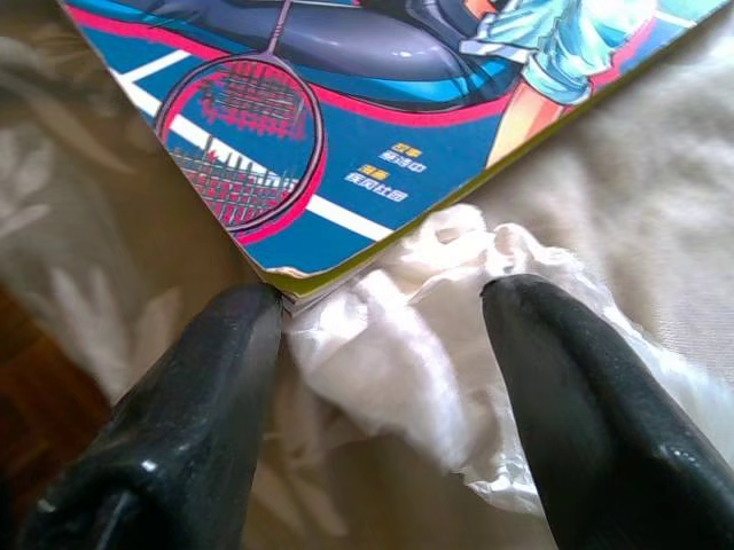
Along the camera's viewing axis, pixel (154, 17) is 124 millimetres out.
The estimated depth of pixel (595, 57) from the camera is 131 millimetres.
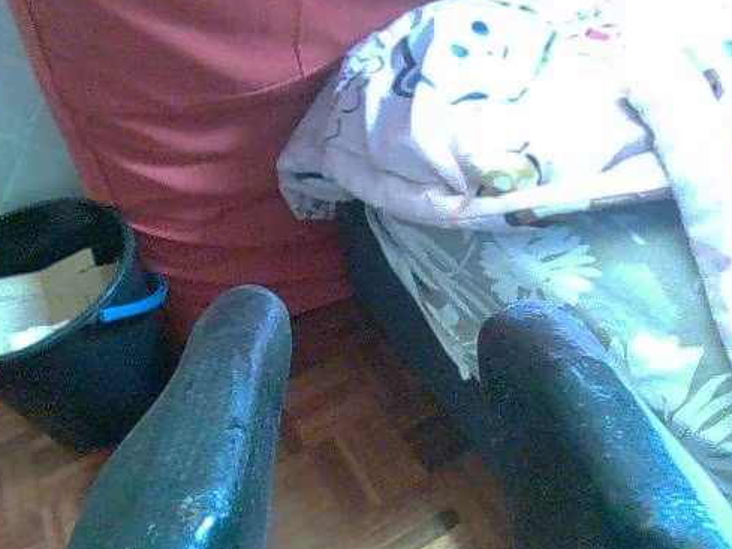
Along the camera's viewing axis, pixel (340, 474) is 810 millimetres out.
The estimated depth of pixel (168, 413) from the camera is 65 millimetres.
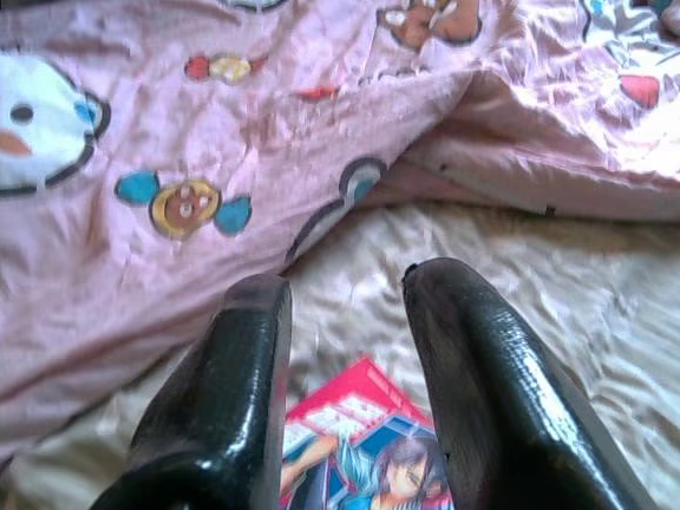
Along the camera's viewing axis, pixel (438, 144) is 494 millimetres out.
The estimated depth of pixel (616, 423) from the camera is 369 millimetres.
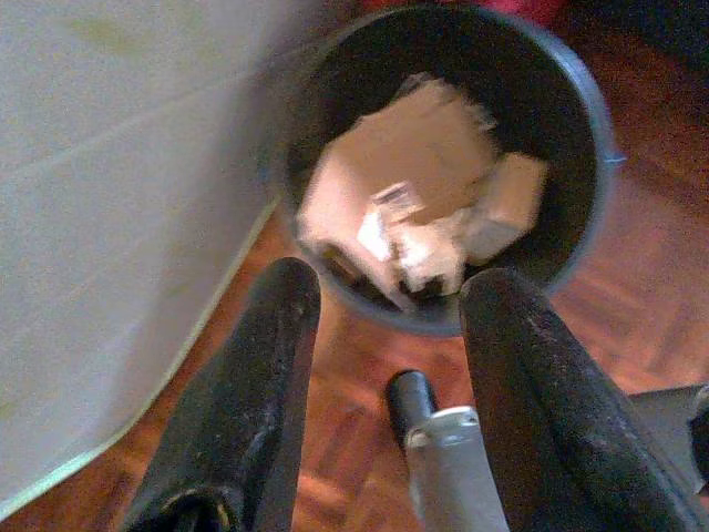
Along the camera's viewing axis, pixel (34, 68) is 225 millimetres out.
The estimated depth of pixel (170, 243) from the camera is 445 millimetres.
